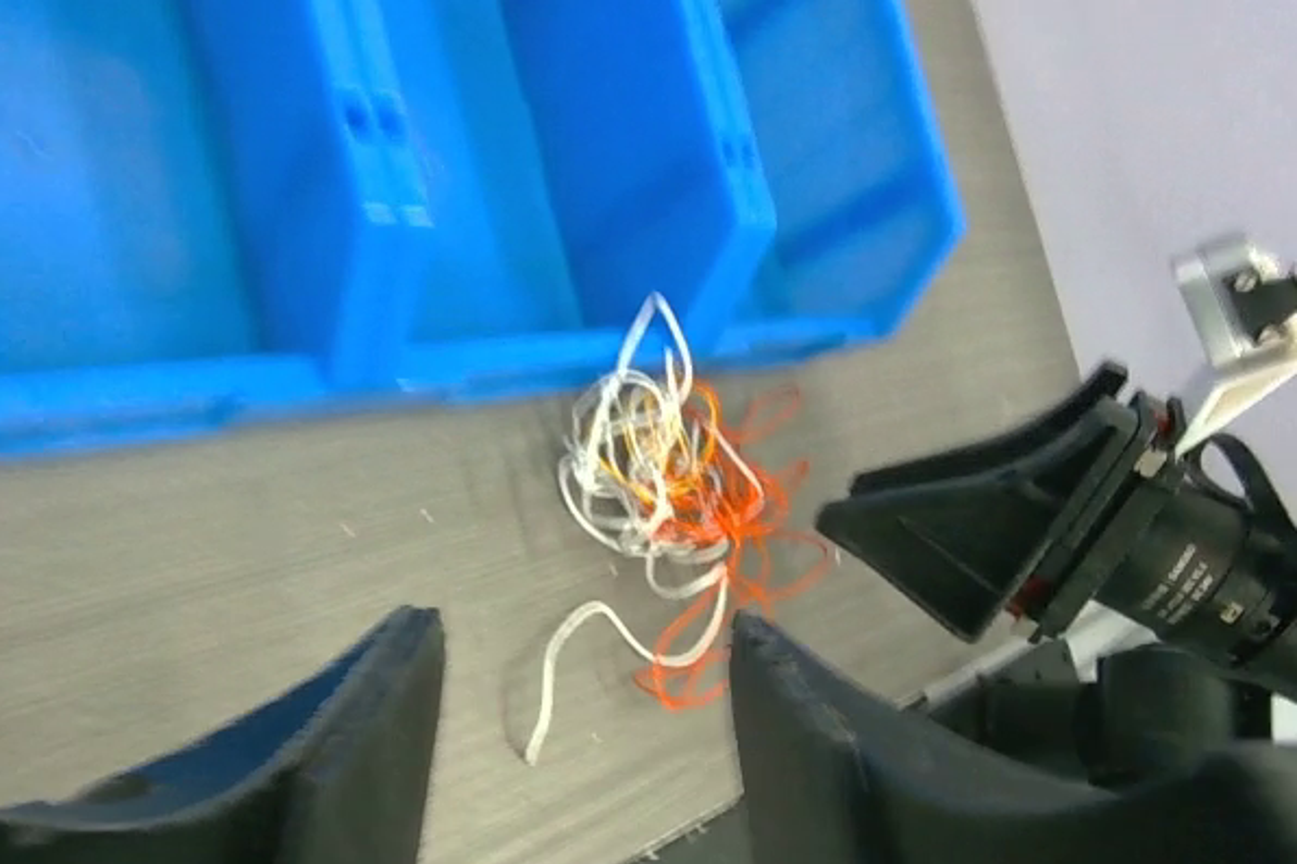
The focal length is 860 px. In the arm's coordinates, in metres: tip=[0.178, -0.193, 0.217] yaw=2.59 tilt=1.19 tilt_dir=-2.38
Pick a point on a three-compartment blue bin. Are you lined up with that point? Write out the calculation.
Three-compartment blue bin: pixel (196, 216)
Where the gripper would land, going straight down: (288, 686)
Error right in the picture ≈ -0.050 m
Error up in the picture ≈ 0.172 m
Picture right, in the arm's axes = (cos(yaw), sin(yaw)) = (cos(2.59), sin(2.59)) = (-0.852, 0.524)
Picture up, in the arm's axes = (-sin(yaw), cos(yaw)) = (-0.524, -0.852)
Move = error right × picture right + error up × picture up = -0.050 × (-0.852, 0.524) + 0.172 × (-0.524, -0.852) = (-0.048, -0.173) m
New position = tip + move = (0.178, -0.193) + (-0.048, -0.173) = (0.130, -0.366) m
Distance to move = √((-0.048)² + (-0.173)²) = 0.180 m
Lined up (within 0.02 m)? 0.180 ≥ 0.02, so no
